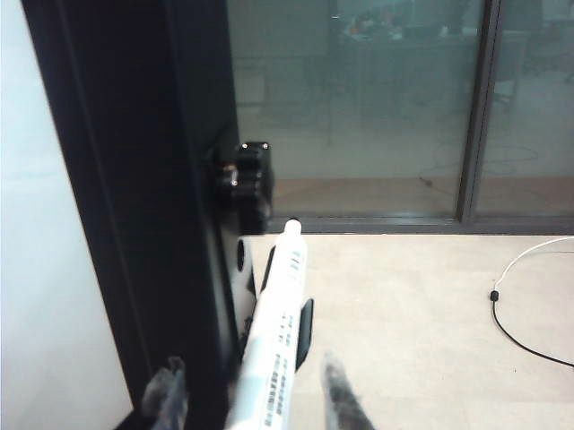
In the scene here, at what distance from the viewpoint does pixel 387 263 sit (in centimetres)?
170.4

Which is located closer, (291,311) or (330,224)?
(291,311)

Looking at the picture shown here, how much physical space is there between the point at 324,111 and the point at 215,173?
148.9 centimetres

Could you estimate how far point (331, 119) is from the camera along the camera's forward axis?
5.055 ft

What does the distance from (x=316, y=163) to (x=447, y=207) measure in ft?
2.085

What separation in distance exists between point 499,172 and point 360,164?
61.9 centimetres

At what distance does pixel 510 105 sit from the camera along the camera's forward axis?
1.619 meters

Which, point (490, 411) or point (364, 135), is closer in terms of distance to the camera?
point (490, 411)

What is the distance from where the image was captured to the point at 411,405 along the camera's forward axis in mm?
1088

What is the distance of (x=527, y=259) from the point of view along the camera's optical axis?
69.64 inches

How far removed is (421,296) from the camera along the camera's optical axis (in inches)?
59.39

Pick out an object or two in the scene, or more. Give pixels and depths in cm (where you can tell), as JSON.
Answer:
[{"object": "glass wall", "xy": [359, 107]}, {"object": "pen", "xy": [273, 331], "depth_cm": 11.3}, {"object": "black clip", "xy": [305, 331], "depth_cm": 12.4}, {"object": "pale floor", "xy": [404, 305], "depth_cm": 146.9}, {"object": "white cable", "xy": [518, 257]}]

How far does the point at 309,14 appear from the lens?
1370mm

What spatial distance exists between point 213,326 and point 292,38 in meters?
1.438

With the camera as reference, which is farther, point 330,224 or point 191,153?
point 330,224

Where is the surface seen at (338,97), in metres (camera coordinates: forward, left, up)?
(1.505, -0.171, 0.430)

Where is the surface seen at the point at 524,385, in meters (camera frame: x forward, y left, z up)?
(1.148, -0.651, -0.483)

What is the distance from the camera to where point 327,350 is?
126.2 centimetres
